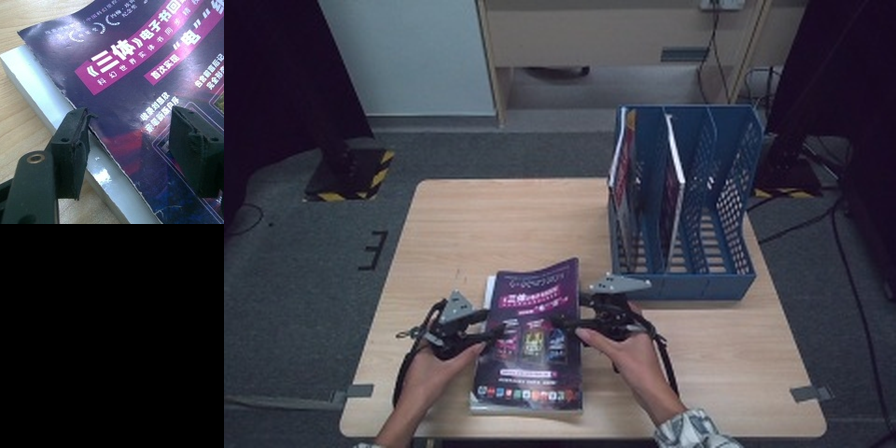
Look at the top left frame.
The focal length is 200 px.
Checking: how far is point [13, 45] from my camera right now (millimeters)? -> 180
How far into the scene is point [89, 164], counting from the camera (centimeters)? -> 9.5
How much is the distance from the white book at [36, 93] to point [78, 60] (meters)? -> 0.033
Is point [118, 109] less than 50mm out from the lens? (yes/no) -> No
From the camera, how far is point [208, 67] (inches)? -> 5.1
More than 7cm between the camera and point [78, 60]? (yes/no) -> Yes
